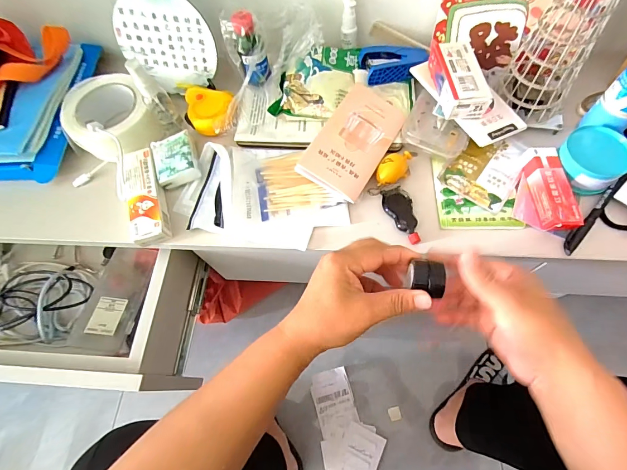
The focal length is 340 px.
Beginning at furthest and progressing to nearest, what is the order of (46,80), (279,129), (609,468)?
(46,80) > (279,129) > (609,468)

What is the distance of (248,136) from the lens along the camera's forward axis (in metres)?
0.497

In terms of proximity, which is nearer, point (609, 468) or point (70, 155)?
point (609, 468)

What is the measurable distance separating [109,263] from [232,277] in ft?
0.666

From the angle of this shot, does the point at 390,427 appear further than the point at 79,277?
Yes

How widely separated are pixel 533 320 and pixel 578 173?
267 millimetres

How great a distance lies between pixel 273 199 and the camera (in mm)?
458

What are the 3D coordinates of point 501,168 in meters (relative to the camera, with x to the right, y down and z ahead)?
(0.256, -0.091, 0.445)

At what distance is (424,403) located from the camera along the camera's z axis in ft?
2.360

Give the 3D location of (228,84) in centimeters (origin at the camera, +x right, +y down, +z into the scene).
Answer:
(-13.3, -23.8, 54.1)

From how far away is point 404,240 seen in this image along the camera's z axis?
16.49 inches

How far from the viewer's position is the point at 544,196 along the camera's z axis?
1.325 ft

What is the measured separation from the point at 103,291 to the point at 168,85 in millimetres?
348

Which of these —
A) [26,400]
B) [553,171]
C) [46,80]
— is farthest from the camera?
[26,400]

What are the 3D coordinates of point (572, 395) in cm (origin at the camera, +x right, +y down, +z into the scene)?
(19.1, 11.8, 24.1)

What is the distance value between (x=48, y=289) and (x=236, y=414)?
49.3cm

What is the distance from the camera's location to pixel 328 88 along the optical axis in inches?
19.27

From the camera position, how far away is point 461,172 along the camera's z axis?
1.464 feet

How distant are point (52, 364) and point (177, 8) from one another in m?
0.465

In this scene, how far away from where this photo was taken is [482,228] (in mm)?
419

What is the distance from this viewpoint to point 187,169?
471 millimetres

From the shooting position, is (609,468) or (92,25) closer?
(609,468)

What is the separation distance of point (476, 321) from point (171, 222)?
1.308ft
